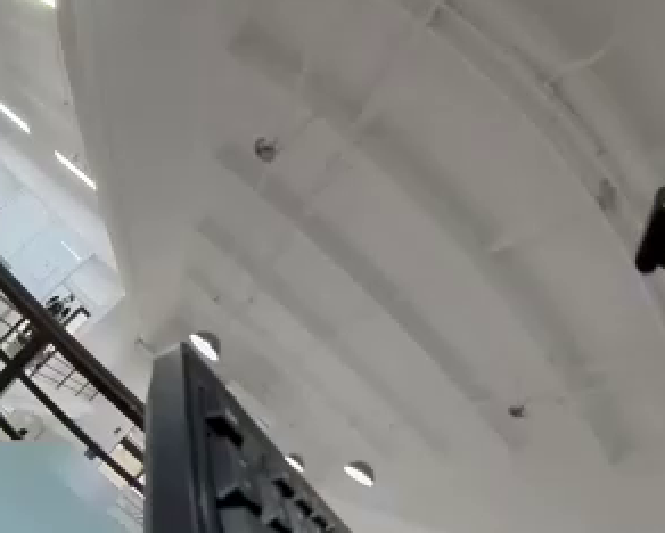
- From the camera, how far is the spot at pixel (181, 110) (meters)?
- Close to 3.011 meters.
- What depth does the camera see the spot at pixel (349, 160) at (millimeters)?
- Around 3108 millimeters.
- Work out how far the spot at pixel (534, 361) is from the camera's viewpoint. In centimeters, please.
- It's about 309.7 centimeters away.
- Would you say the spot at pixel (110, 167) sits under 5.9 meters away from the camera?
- yes
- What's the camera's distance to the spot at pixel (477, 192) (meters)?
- Close to 2.691 meters.
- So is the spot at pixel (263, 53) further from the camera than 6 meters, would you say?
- no
